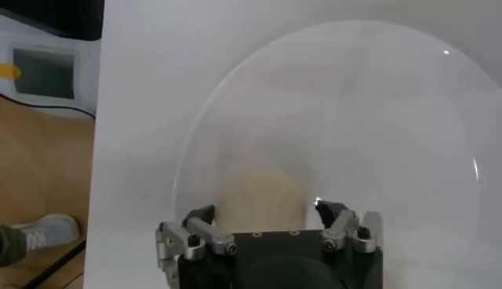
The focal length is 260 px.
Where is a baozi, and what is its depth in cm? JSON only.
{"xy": [263, 196], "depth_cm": 23.3}
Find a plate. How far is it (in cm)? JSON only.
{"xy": [353, 118], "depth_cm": 22.7}
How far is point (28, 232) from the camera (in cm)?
87.0
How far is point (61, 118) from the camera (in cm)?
91.0
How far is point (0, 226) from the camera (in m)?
0.829
